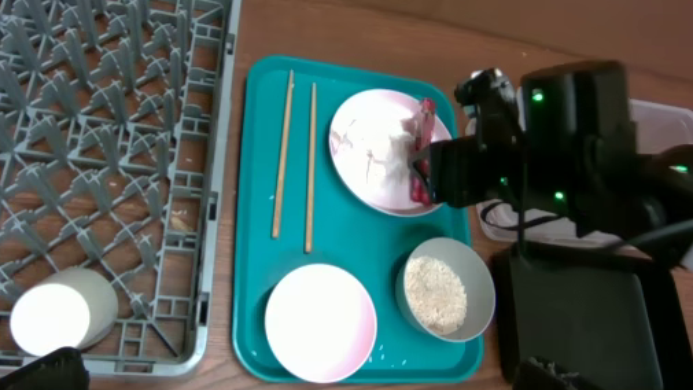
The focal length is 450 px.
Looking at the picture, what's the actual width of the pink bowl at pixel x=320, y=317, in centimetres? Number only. 11.9
